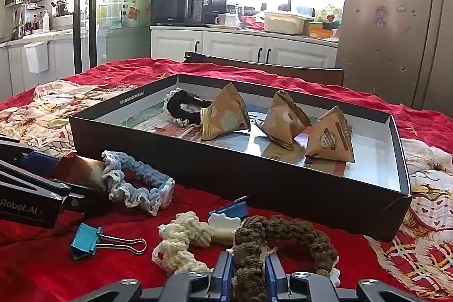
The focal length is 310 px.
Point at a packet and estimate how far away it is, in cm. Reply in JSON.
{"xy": [328, 140], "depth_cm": 28.9}
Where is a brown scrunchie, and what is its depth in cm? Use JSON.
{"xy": [256, 230], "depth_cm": 16.1}
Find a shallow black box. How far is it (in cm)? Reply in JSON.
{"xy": [370, 202], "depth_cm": 20.3}
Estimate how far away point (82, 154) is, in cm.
28.8
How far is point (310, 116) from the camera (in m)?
0.401
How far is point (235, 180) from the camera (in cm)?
23.3
